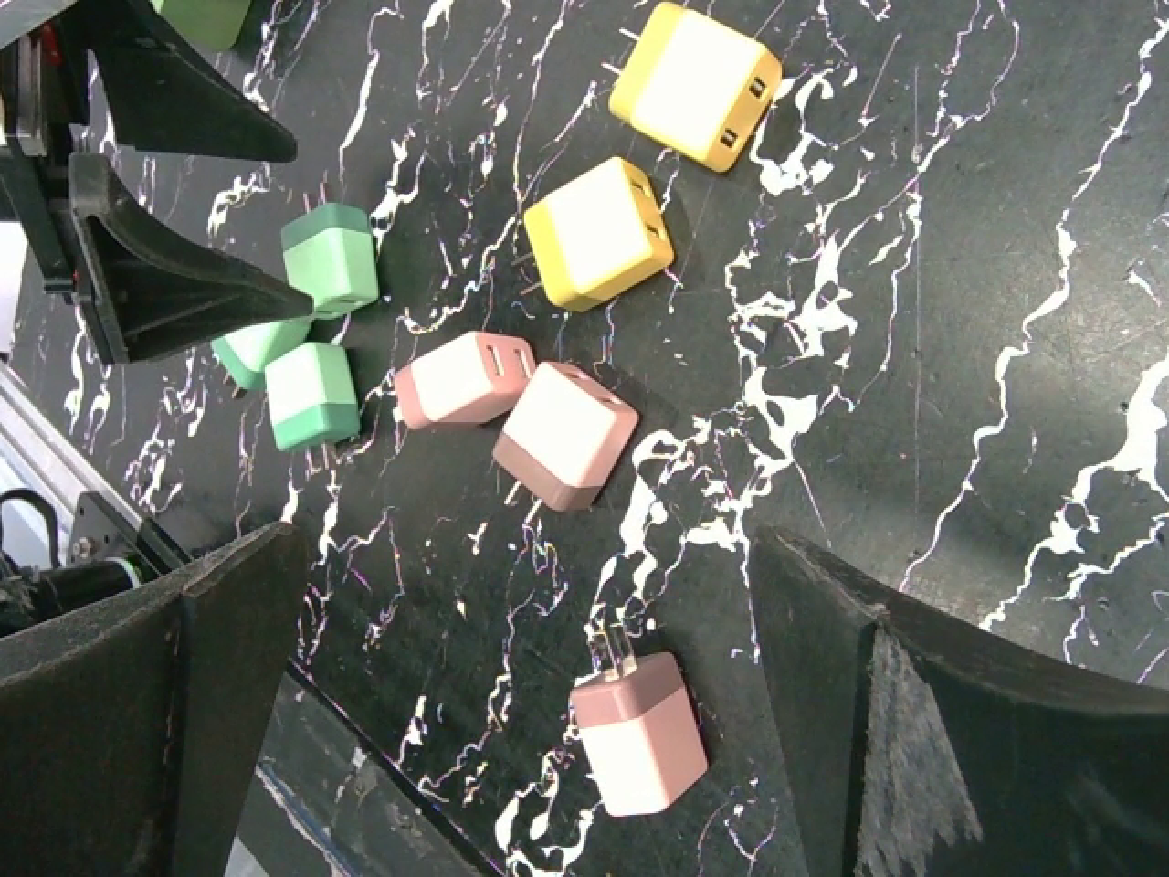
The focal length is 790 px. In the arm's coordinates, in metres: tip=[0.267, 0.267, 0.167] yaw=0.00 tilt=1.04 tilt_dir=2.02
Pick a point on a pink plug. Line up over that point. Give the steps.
Pink plug: pixel (463, 382)
Going straight down, the gripper lands at: (800, 500)
Gap right in the image ≈ -0.117 m
Gap up in the image ≈ 0.044 m
Image right, in the arm's axes = (cos(yaw), sin(yaw)) = (cos(0.00), sin(0.00)) = (1.000, 0.000)
Image up, in the arm's axes = (-sin(yaw), cos(yaw)) = (0.000, 1.000)
Move = gap right · image right + gap up · image up = -0.117 · (1.000, 0.000) + 0.044 · (0.000, 1.000) = (-0.117, 0.044) m
Goal = tip + move = (0.267, 0.267) + (-0.117, 0.044) = (0.150, 0.311) m
Distance to move = √((-0.117)² + 0.044²) = 0.125 m
Lined up already (within 0.02 m)? 0.125 ≥ 0.02, so no
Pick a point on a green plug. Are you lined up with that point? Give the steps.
Green plug: pixel (327, 242)
Going straight down, the gripper lands at: (800, 500)
Gap right in the image ≈ -0.211 m
Gap up in the image ≈ 0.117 m
Image right, in the arm's axes = (cos(yaw), sin(yaw)) = (cos(0.00), sin(0.00)) = (1.000, 0.000)
Image up, in the arm's axes = (-sin(yaw), cos(yaw)) = (0.000, 1.000)
Move = gap right · image right + gap up · image up = -0.211 · (1.000, 0.000) + 0.117 · (0.000, 1.000) = (-0.211, 0.117) m
Goal = tip + move = (0.267, 0.267) + (-0.211, 0.117) = (0.056, 0.384) m
Distance to move = √((-0.211)² + 0.117²) = 0.241 m
Lined up (within 0.02 m)? 0.241 ≥ 0.02, so no
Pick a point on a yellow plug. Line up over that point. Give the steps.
Yellow plug: pixel (700, 77)
Going straight down, the gripper lands at: (800, 500)
Gap right in the image ≈ -0.020 m
Gap up in the image ≈ 0.140 m
Image right, in the arm's axes = (cos(yaw), sin(yaw)) = (cos(0.00), sin(0.00)) = (1.000, 0.000)
Image up, in the arm's axes = (-sin(yaw), cos(yaw)) = (0.000, 1.000)
Move = gap right · image right + gap up · image up = -0.020 · (1.000, 0.000) + 0.140 · (0.000, 1.000) = (-0.020, 0.140) m
Goal = tip + move = (0.267, 0.267) + (-0.020, 0.140) = (0.247, 0.407) m
Distance to move = √((-0.020)² + 0.140²) = 0.141 m
Lined up already (within 0.02 m)? 0.141 ≥ 0.02, so no
